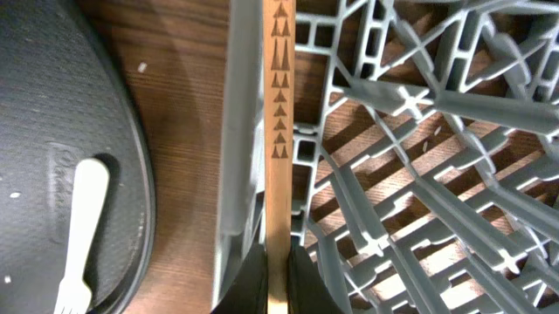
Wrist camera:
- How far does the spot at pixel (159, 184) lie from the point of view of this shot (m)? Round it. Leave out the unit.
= 0.21
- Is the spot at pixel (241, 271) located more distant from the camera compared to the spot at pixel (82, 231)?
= No
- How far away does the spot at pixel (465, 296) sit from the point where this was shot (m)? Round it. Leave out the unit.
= 0.22
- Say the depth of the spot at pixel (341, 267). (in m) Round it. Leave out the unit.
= 0.17
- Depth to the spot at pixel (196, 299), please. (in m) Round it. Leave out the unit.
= 0.24
